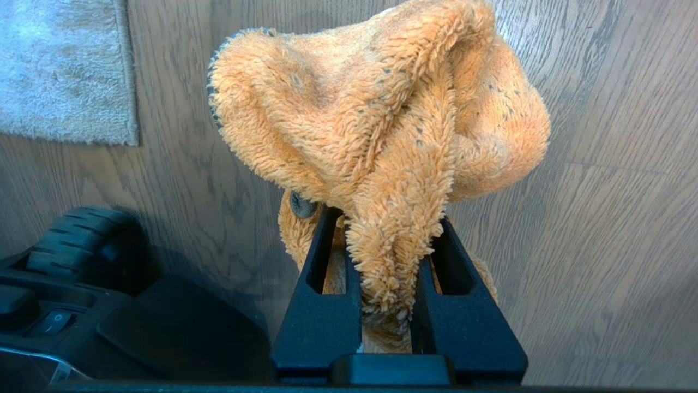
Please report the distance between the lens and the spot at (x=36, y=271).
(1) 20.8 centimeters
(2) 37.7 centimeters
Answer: 2
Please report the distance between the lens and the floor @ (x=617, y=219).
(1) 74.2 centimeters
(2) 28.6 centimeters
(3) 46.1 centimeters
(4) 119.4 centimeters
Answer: 3
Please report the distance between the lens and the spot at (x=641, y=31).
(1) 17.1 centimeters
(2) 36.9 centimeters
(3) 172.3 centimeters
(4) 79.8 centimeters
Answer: 2
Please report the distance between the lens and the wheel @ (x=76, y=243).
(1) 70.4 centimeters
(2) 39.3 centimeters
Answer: 2
